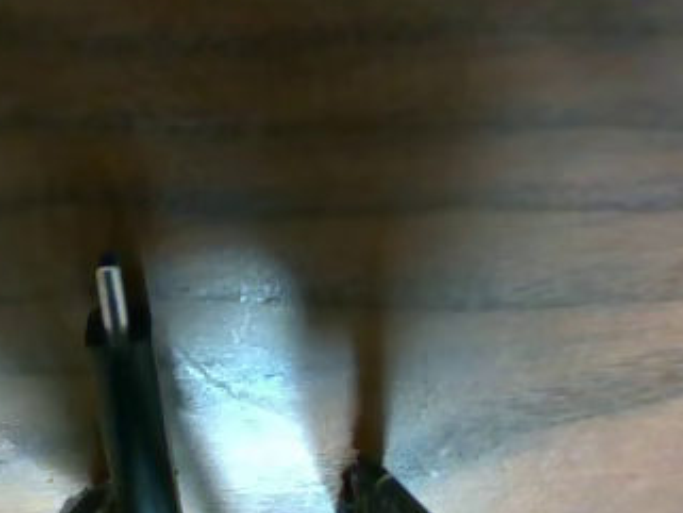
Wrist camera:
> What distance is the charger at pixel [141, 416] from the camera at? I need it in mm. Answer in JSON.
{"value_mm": 78}
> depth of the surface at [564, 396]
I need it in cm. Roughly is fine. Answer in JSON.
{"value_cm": 9}
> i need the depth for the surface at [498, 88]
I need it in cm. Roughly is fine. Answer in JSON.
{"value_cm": 7}
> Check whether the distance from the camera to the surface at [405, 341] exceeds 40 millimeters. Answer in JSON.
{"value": true}
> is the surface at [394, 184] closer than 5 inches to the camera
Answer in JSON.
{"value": true}
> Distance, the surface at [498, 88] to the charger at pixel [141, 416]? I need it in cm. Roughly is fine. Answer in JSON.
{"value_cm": 5}
